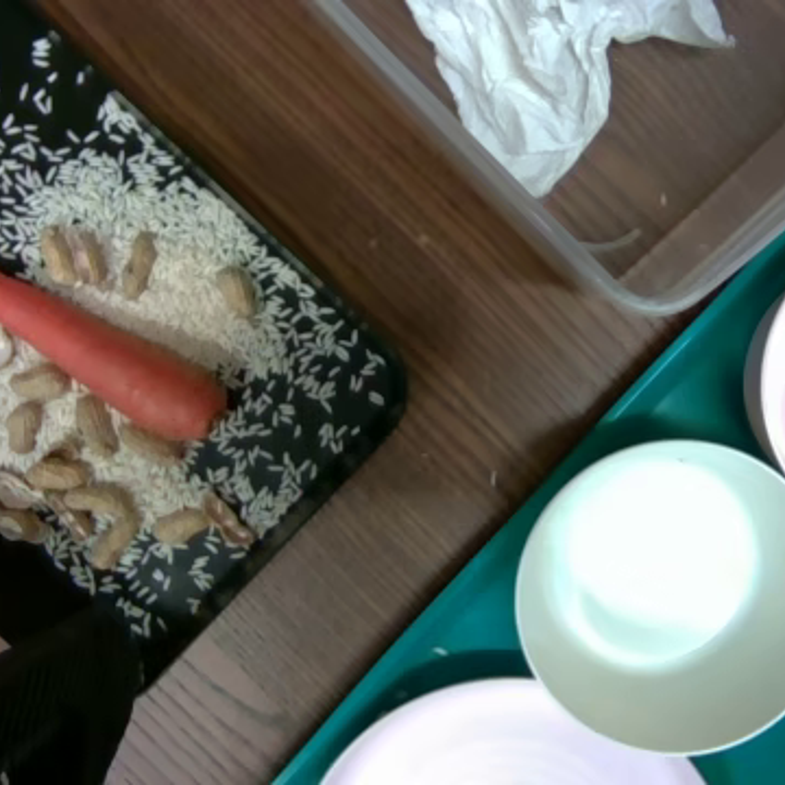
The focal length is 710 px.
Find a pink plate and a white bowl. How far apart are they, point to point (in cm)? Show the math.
Pink plate: at (480, 733), depth ~ 30.6 cm
White bowl: at (679, 568), depth ~ 29.6 cm
Gap in the image plane ~ 11.1 cm
Depth gap = 30.6 - 29.6 = 1.0 cm
Total distance = sqrt(gap in the image plane**2 + depth gap**2) = sqrt(11.1**2 + 1.0**2) = 11.1 cm
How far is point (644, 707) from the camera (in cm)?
28.1
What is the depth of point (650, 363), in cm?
30.3
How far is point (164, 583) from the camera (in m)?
0.307
